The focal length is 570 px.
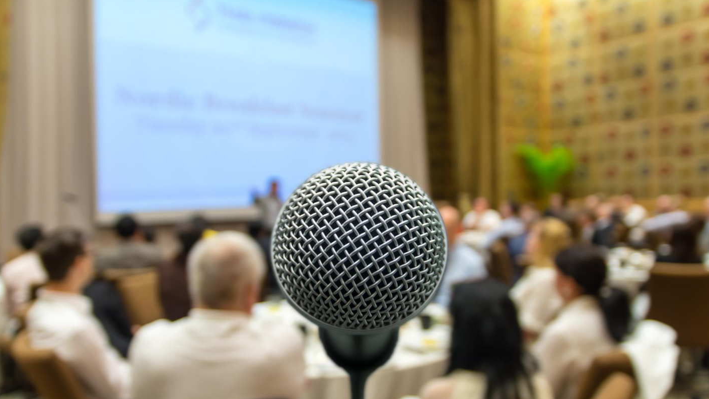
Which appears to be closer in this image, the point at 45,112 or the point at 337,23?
the point at 45,112

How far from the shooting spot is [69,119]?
7.38m

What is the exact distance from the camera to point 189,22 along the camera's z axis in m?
7.73

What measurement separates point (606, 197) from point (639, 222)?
1.98 metres

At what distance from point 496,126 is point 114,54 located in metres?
7.16

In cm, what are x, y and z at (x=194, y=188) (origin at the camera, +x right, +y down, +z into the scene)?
(-220, -15, 783)

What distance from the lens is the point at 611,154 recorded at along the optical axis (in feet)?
36.6

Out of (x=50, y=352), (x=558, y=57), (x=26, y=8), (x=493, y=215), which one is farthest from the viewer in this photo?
(x=558, y=57)

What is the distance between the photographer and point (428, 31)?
37.3ft

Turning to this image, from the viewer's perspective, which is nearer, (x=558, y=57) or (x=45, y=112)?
(x=45, y=112)

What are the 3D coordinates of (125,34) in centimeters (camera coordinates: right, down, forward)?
(-288, -208, 723)

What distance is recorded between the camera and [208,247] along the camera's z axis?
6.02ft

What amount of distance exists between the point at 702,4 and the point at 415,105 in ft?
17.1

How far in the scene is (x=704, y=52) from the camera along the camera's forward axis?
9.86 meters

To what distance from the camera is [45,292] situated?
254 cm

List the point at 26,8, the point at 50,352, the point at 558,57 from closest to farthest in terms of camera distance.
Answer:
the point at 50,352 < the point at 26,8 < the point at 558,57

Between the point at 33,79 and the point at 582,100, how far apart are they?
9.76 m

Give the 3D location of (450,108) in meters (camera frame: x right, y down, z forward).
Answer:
(1.92, -1.82, 11.37)

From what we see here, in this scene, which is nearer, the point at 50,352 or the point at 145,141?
the point at 50,352

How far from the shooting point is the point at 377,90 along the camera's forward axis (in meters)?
9.72

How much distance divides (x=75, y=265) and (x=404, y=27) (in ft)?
30.0

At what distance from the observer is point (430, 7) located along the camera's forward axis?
11.5 meters

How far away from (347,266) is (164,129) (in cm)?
745
